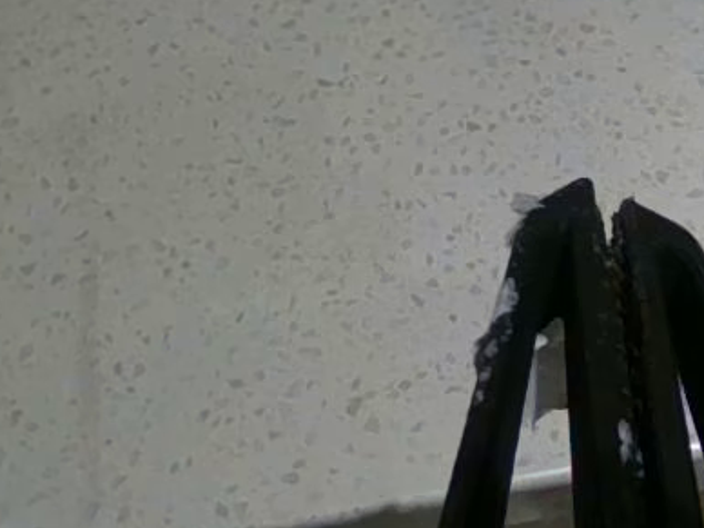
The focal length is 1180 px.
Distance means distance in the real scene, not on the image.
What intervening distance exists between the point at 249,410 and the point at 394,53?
0.395 feet

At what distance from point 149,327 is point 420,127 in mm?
97

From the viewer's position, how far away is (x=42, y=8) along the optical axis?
0.392 meters

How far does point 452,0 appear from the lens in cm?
37.3

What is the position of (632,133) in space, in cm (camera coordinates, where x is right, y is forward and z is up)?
(8.3, 34.3, 3.9)

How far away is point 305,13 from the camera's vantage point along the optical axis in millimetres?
378

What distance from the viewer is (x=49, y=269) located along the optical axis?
348 mm

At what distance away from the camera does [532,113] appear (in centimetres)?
35.1

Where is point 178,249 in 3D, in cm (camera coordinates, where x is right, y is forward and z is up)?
(-4.8, 34.6, 0.4)

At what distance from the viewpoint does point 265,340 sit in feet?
1.081

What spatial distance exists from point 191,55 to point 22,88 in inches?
2.05

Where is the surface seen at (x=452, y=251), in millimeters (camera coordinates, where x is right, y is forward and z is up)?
(29, 334, 4)

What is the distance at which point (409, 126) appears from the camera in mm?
354

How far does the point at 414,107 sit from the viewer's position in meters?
0.357

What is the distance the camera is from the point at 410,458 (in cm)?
30.8
